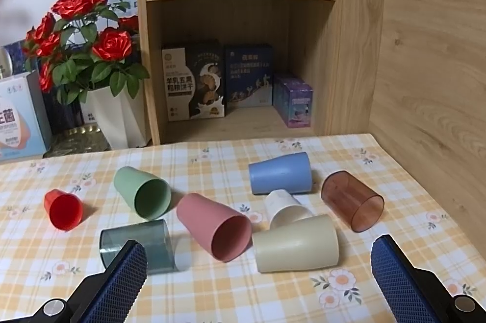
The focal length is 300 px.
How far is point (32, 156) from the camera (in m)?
0.71
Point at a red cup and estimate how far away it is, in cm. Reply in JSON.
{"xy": [63, 206], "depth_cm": 43.9}
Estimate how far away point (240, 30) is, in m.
0.91
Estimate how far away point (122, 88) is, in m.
0.56
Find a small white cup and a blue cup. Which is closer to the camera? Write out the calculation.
Small white cup: pixel (284, 209), depth ≈ 42.1 cm
Blue cup: pixel (287, 173), depth ≈ 51.2 cm
Compare the depths: 42.1 < 51.2
Closer: small white cup
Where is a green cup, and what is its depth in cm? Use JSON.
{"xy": [137, 186], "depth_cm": 44.5}
